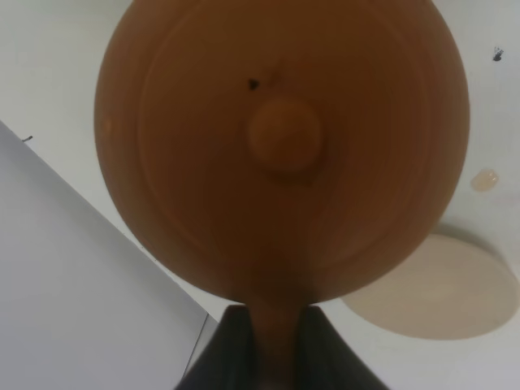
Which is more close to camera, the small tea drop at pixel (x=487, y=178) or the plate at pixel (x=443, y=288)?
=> the small tea drop
